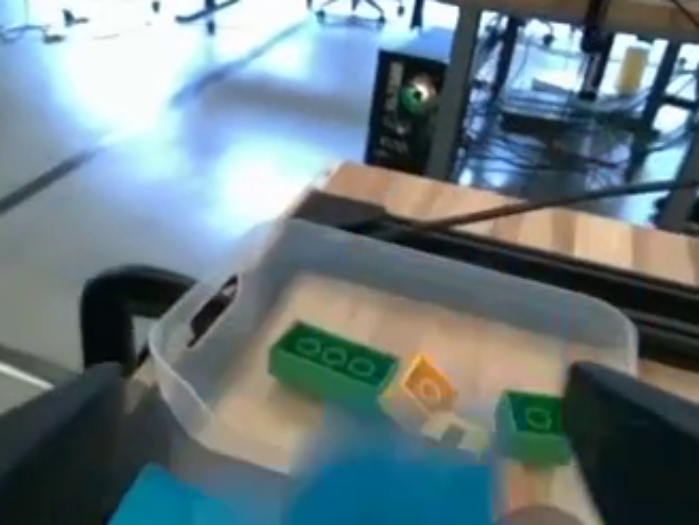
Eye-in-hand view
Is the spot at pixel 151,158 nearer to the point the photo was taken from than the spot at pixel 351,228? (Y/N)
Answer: N.
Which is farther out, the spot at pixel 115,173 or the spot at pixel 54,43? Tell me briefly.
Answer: The spot at pixel 54,43 is the farther one.
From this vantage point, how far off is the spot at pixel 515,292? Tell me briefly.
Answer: About 16.4 inches.
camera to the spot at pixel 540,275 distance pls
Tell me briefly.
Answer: Roughly 19.1 inches.
